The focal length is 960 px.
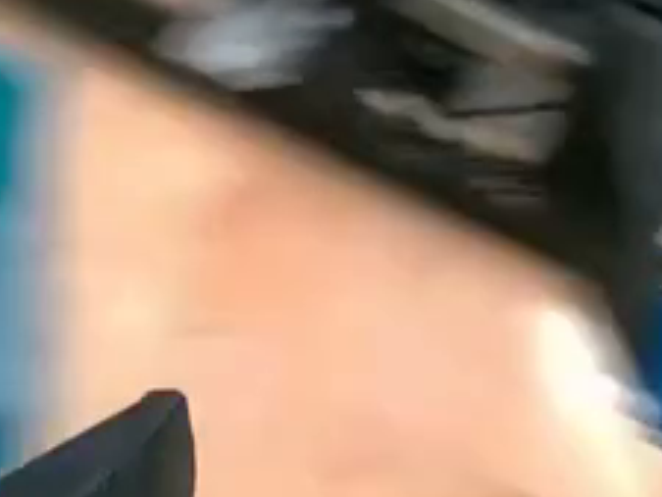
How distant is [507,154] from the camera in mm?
236

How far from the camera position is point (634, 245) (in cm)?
18.9

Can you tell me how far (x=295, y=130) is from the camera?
498 millimetres

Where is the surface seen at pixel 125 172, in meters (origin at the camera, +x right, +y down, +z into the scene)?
(-0.083, -0.031, 0.391)

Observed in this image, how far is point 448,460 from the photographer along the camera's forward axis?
338 mm

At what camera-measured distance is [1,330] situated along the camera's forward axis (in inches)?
9.08

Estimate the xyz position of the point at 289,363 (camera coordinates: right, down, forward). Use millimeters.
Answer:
(-14, 41, 342)

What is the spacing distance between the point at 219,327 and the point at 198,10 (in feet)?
0.777

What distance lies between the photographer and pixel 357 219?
0.454 m

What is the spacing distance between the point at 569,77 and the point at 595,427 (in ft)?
0.747

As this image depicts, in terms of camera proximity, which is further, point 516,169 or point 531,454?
point 531,454

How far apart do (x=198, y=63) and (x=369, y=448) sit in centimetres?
25.3

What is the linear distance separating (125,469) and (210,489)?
0.198m

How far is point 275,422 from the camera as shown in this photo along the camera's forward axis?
31.3cm

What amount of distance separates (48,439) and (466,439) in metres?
0.156

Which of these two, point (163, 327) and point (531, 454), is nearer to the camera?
point (163, 327)

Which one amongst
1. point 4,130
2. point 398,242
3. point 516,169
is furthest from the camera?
point 398,242

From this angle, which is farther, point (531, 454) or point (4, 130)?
point (531, 454)

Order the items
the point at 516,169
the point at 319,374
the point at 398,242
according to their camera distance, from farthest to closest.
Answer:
the point at 398,242, the point at 319,374, the point at 516,169

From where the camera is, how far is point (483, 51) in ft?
0.750

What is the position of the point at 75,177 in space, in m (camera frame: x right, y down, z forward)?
(-0.098, -0.027, 0.372)

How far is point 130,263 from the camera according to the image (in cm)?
34.6
